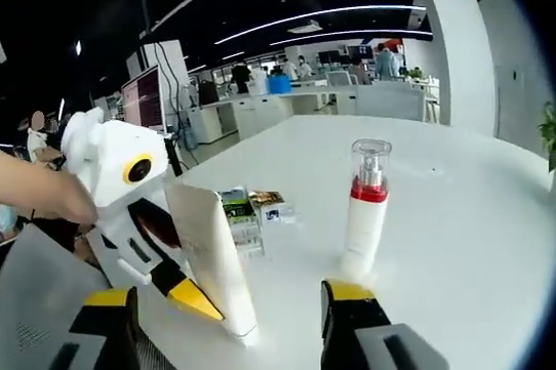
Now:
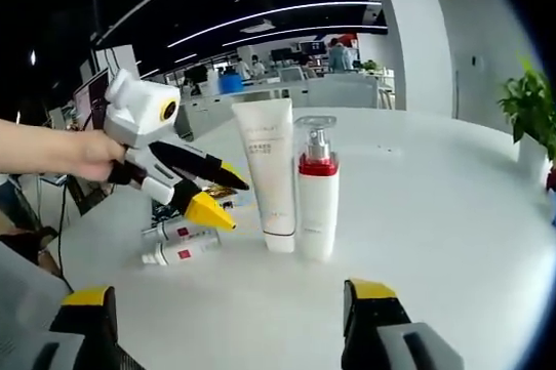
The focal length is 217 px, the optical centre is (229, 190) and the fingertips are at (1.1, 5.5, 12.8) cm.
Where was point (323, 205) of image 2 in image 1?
[369, 229]
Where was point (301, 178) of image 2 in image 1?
[350, 201]
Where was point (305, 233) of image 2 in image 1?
[348, 253]
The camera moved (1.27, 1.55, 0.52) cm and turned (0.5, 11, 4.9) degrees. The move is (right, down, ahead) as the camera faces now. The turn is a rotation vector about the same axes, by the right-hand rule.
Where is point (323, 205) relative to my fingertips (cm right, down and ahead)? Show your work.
In image 1: (369, 229)
Lens distortion: too large to triangulate
Estimated depth: about 19.6 cm
Right of the camera: about 9.2 cm
Down from the camera: about 1.4 cm
Offset = (right, down, depth) - fingertips = (9.2, 1.4, 19.6) - (1.1, 5.5, 12.8) = (8.1, -4.1, 6.8) cm
Would the fingertips close on that exact spot? no
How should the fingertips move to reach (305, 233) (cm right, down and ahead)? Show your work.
In image 1: (348, 253)
Lens distortion: too large to triangulate
Estimated depth: about 22.7 cm
Right of the camera: about 8.4 cm
Down from the camera: about 4.7 cm
Offset = (right, down, depth) - fingertips = (8.4, 4.7, 22.7) - (1.1, 5.5, 12.8) = (7.3, -0.8, 9.9) cm
Would the fingertips close on that exact spot? no
